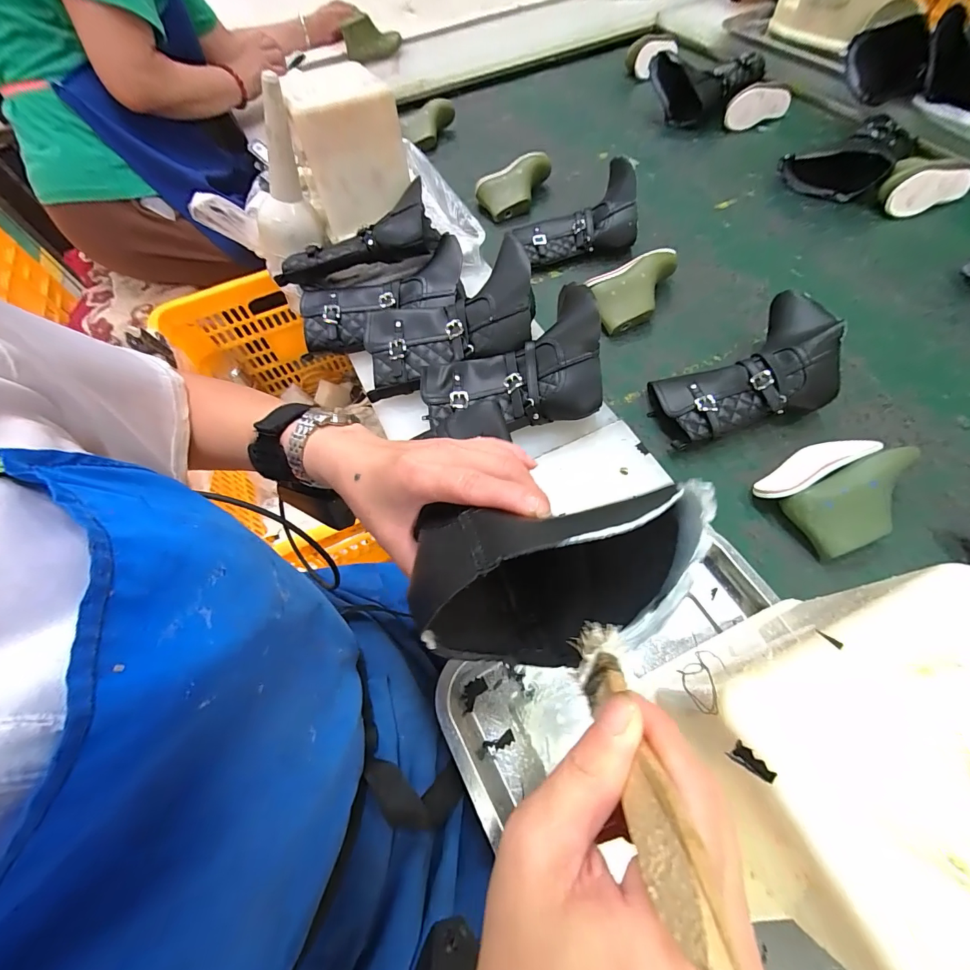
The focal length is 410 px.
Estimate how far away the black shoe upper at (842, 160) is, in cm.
73.7
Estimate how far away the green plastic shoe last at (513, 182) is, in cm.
74.5
